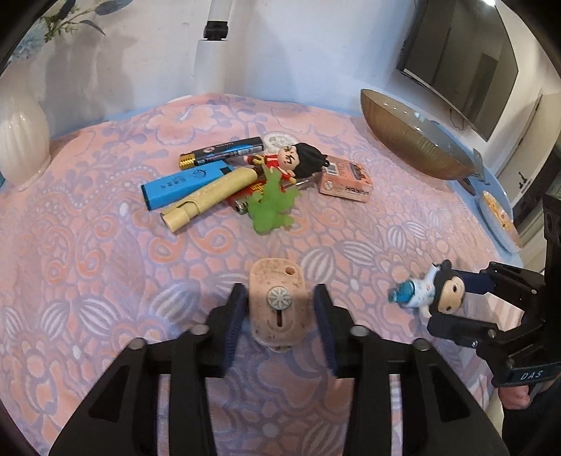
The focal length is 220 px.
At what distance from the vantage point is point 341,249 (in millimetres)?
163

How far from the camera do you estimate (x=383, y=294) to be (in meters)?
0.15

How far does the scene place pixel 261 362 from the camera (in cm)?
10.3

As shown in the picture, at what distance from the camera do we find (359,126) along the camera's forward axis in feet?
1.15

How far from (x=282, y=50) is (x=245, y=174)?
324mm

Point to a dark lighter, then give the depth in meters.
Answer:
(224,153), 0.181 meters

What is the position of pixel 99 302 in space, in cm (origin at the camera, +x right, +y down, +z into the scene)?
(-11.2, 4.3, 9.5)

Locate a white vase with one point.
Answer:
(21,140)

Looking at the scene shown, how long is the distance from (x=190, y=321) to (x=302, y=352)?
0.216ft

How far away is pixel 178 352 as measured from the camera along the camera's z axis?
2.47 inches

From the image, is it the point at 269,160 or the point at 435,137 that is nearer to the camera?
the point at 269,160

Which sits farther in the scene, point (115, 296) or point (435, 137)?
point (435, 137)

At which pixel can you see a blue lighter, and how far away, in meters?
(186,186), 0.155 meters

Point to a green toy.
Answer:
(272, 207)

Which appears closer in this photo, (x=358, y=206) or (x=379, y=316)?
(x=379, y=316)

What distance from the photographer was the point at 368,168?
258 mm

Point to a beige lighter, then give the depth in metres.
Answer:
(207, 200), 0.145 metres

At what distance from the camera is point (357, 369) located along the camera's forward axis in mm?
63

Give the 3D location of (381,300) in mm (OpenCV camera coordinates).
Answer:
(77, 49, 142)

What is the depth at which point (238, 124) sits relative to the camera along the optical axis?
0.23 meters

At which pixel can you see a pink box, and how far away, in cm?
(345, 181), 19.4 cm

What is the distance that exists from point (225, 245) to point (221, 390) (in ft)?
0.31

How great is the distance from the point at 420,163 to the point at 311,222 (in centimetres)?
23.5
